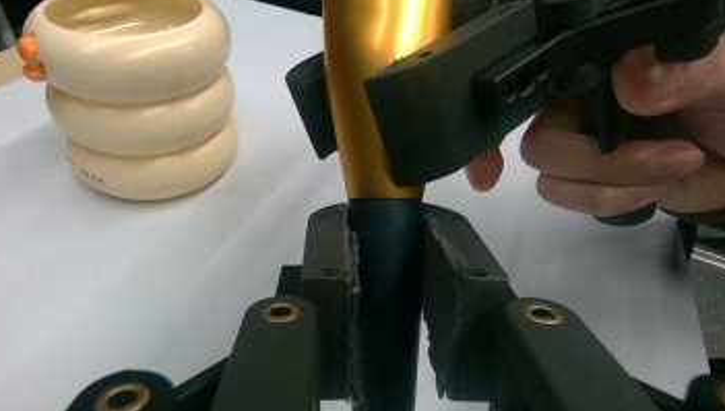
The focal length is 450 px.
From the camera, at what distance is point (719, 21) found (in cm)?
9.6

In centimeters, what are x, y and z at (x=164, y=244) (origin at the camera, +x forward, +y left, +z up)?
(24.5, 11.0, -2.2)

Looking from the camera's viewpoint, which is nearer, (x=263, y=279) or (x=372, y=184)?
(x=372, y=184)

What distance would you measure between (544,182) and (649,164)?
0.120ft

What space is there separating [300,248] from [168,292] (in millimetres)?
73

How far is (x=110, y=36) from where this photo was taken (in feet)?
0.677

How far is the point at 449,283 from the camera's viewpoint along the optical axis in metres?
0.077

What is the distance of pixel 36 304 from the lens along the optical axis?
0.683ft

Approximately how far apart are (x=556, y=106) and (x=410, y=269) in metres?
0.117

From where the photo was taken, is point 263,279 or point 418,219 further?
point 263,279

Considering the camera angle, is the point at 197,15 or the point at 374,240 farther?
the point at 197,15

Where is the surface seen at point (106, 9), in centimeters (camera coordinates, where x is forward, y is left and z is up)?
(26.3, 15.3, 11.7)

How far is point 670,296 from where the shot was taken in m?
0.263

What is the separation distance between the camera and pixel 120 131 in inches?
8.98

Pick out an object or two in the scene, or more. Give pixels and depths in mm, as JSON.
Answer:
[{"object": "makeup brush", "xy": [383, 176], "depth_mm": 86}]

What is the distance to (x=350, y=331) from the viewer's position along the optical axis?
7.4 cm

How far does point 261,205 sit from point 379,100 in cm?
20.3

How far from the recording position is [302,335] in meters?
0.062
